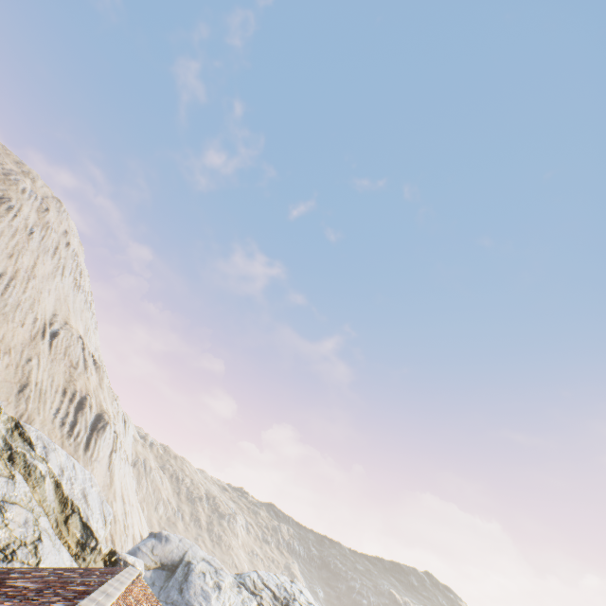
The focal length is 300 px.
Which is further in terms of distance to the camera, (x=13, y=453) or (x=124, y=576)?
(x=13, y=453)

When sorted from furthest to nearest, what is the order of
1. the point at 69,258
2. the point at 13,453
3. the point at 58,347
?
the point at 69,258
the point at 58,347
the point at 13,453

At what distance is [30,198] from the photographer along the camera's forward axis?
5506 centimetres

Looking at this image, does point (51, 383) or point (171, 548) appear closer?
point (171, 548)

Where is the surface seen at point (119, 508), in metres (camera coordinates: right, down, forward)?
(-22.28, 25.04, 36.84)

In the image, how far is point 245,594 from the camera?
2138 cm

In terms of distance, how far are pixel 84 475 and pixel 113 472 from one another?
2721 centimetres

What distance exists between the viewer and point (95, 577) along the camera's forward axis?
8.84 metres

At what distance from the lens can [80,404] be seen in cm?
4025

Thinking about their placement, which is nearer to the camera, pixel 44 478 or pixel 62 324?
pixel 44 478

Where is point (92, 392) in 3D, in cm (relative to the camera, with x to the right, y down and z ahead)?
(-3122, 1326, 4491)

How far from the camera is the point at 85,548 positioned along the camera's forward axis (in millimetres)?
14898

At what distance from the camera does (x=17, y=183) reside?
5303cm

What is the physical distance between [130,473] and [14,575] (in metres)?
52.0

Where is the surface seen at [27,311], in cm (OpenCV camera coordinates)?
(-3790, 111, 4175)

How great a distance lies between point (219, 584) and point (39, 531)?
13.1 metres

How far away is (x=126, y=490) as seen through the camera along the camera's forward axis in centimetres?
4206

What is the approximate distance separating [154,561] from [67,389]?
30.2 metres

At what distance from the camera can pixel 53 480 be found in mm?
15297

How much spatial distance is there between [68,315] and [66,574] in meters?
56.4

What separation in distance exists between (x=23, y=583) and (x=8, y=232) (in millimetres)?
54496

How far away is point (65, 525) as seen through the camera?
49.1 feet

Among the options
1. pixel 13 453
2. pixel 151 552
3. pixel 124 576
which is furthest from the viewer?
pixel 151 552
